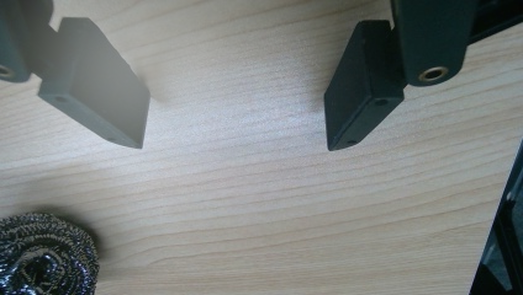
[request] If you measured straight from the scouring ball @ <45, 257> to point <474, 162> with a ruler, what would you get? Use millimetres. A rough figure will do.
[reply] The vector from the scouring ball @ <45, 257> to point <474, 162> has a length of 194 mm.
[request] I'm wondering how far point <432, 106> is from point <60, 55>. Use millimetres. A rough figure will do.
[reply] The Euclidean distance from point <60, 55> to point <432, 106> measures 127 mm.
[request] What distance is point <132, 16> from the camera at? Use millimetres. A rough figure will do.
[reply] Along the camera's viewing axis, point <132, 16> is 95 mm out.
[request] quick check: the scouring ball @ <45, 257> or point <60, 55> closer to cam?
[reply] Measured from the camera, the closer of the scouring ball @ <45, 257> and point <60, 55> is point <60, 55>.
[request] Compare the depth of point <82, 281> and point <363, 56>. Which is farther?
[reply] When point <82, 281> and point <363, 56> are compared by camera distance, the farther is point <82, 281>.
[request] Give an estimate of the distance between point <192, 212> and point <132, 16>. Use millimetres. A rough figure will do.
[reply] As the crow flies, point <192, 212> to point <132, 16> is 92 mm.
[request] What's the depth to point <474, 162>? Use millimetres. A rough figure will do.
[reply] Judging by eye, point <474, 162> is 122 mm from the camera.
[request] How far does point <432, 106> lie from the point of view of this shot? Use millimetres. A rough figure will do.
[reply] Looking through the camera, point <432, 106> is about 109 mm away.
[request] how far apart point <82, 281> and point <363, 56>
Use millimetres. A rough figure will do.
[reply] The distance separating point <82, 281> and point <363, 56> is roughly 149 mm.
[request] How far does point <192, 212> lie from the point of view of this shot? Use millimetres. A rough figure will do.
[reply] Point <192, 212> sits 138 mm from the camera.
